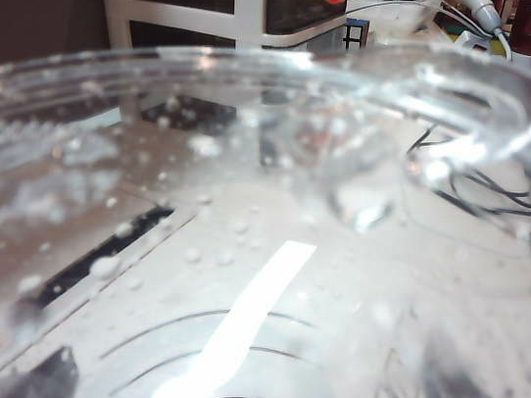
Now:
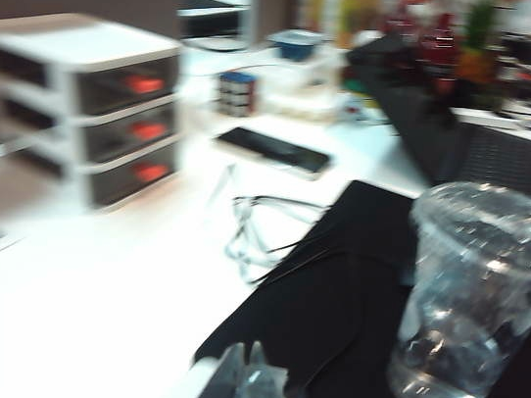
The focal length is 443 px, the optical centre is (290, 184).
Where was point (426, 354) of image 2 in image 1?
out of view
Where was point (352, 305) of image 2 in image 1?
out of view
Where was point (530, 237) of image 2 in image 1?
out of view
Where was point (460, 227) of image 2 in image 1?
out of view
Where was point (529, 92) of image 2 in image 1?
out of view
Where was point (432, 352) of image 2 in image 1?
out of view
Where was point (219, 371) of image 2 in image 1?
on the gripper
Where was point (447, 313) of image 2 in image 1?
out of view
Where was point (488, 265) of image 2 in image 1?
out of view
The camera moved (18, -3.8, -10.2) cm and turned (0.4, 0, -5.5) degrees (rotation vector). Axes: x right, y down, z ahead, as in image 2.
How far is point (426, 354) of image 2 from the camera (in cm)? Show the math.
Match in image 1: out of view, so can't triangulate
Depth: about 28.2 cm
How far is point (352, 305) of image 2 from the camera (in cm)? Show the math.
Match in image 1: out of view, so can't triangulate
Depth: about 38.1 cm
